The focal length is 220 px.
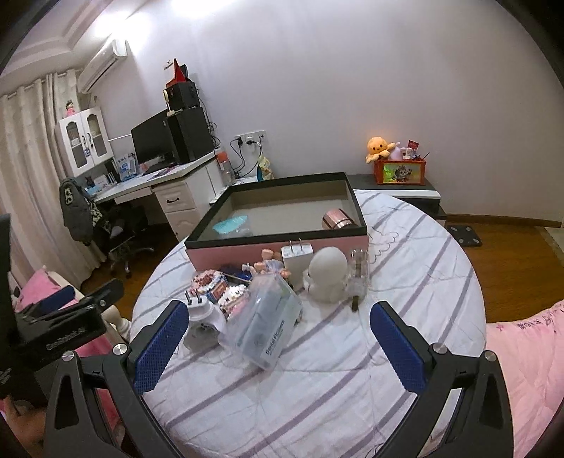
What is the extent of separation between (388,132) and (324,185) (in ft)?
3.701

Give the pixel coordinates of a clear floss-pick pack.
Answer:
(266, 325)

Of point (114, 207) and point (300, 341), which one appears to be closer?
point (300, 341)

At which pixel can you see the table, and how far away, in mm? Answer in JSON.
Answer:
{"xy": [317, 369], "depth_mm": 185}

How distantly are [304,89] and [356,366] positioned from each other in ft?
4.925

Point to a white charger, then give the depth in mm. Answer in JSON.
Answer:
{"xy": [296, 255], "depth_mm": 274}

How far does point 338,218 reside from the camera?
320 mm

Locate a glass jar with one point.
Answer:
[358,271]

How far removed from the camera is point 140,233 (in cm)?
171.3

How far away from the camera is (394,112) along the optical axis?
3.583 ft

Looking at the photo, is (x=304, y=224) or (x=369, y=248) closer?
(x=369, y=248)

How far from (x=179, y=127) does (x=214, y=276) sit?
1311mm

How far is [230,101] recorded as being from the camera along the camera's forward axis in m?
1.316

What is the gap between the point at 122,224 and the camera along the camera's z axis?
1.569 metres

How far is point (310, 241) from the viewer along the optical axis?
0.952ft

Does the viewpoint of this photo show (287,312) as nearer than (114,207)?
Yes

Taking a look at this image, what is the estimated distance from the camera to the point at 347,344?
0.202 metres

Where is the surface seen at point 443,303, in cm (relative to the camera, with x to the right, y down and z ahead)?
(20.2, 7.4, 20.0)

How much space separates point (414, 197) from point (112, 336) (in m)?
1.536

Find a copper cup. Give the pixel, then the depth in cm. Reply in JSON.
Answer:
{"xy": [336, 218], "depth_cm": 32.0}

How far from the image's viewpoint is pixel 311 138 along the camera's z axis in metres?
1.363

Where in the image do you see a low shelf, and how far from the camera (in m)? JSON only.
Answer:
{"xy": [398, 186], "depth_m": 1.159}

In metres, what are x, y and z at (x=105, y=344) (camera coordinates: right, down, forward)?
(-0.551, 0.329, 0.475)
